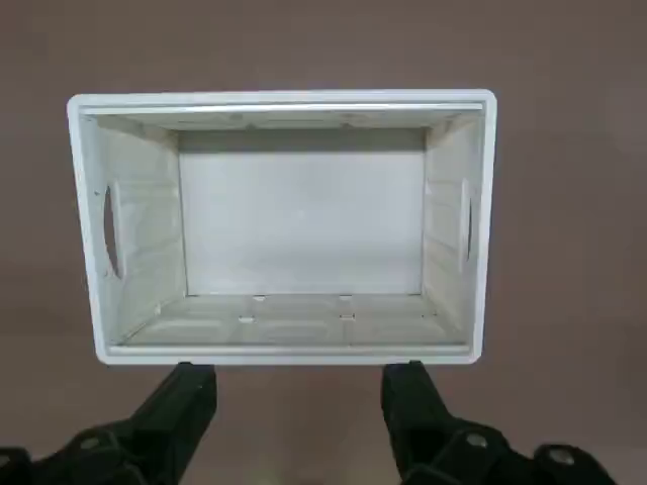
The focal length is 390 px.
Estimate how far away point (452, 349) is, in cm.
41.3
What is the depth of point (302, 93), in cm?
37.3
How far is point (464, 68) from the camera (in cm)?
57.0
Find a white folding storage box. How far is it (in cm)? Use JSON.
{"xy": [297, 226], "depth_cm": 59.1}
